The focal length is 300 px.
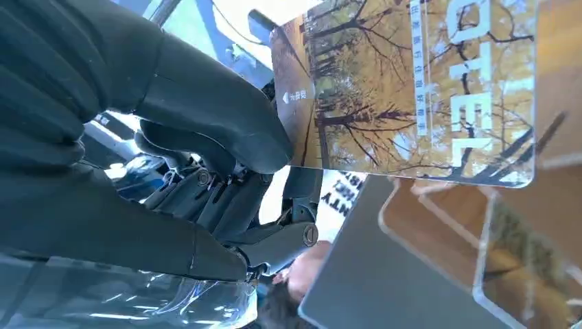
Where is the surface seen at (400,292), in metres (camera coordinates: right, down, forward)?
(0.115, 0.133, 0.311)

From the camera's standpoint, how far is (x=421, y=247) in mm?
179

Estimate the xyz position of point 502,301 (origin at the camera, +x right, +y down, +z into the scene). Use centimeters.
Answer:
(7.7, 4.9, 10.7)

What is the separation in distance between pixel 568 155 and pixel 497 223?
0.039 meters

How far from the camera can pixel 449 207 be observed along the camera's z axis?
0.475 feet

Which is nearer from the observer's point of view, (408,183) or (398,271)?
(408,183)

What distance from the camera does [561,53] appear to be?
0.392 ft

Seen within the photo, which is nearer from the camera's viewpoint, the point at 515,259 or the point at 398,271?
the point at 515,259

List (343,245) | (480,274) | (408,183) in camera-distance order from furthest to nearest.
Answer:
(343,245), (408,183), (480,274)

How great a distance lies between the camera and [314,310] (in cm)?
27.7

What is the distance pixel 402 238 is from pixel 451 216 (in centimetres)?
3.8

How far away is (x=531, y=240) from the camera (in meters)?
0.124

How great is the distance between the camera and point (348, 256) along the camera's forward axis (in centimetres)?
29.8

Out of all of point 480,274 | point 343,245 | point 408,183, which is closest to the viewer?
point 480,274

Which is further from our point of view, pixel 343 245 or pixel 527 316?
pixel 343 245

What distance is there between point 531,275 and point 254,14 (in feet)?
1.260

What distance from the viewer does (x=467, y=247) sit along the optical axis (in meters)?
0.185

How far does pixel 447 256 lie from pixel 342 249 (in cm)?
12.6

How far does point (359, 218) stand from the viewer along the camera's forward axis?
309 mm

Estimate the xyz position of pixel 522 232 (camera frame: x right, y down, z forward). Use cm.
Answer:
(9.6, 2.7, 12.2)

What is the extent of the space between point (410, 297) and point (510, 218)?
0.751 ft

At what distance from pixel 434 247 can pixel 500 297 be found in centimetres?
7.5

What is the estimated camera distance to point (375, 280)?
30.4cm
